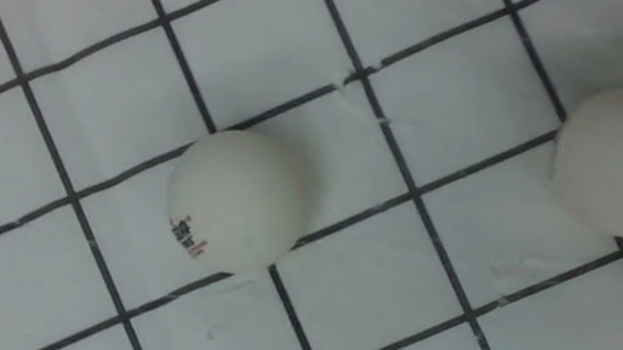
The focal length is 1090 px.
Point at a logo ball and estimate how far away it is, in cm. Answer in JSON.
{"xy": [235, 201], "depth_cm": 28.8}
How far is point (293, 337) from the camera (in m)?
0.320
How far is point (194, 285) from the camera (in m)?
0.323
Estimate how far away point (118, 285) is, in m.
0.325
